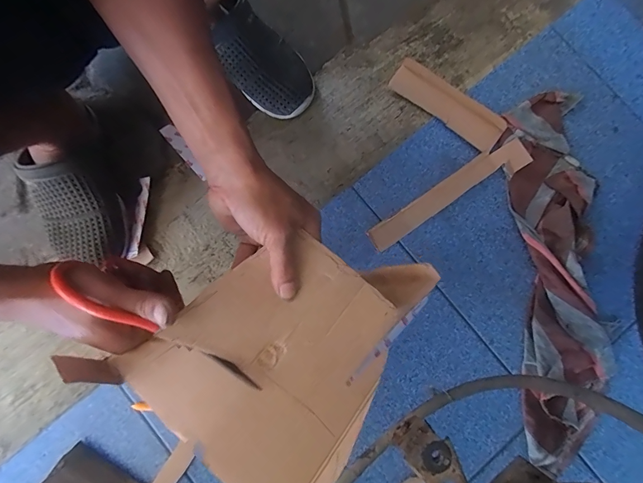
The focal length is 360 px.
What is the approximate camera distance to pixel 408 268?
0.381 m

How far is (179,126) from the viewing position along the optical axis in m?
0.315

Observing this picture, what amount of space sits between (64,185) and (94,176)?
0.035 metres

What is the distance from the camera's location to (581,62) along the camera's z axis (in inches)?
20.85

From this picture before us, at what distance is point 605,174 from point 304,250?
18.85 inches

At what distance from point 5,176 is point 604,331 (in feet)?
2.883

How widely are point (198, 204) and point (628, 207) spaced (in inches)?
24.63

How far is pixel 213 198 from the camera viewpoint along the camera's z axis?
31.8 cm

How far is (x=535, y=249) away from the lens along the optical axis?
0.473 m

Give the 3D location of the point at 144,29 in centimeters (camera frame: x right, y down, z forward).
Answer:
(-13.4, -16.2, 28.0)

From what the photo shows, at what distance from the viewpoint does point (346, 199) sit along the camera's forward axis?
0.508 m

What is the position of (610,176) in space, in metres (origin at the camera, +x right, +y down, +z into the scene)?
(0.430, -0.097, 0.502)

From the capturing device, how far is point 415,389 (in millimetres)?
474

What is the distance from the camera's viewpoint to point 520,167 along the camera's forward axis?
19.41 inches

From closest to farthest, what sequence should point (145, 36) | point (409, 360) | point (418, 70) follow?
point (145, 36)
point (409, 360)
point (418, 70)

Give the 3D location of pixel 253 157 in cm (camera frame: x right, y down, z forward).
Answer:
(-5.6, -7.0, 30.1)

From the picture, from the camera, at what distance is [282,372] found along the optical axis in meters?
0.316

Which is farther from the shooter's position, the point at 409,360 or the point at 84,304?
the point at 409,360

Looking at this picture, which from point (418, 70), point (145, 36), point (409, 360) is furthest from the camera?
point (418, 70)

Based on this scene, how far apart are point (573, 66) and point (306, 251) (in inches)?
20.99

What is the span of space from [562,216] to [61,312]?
567mm

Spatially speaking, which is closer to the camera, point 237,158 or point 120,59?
point 237,158

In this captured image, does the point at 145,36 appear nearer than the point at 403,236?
Yes
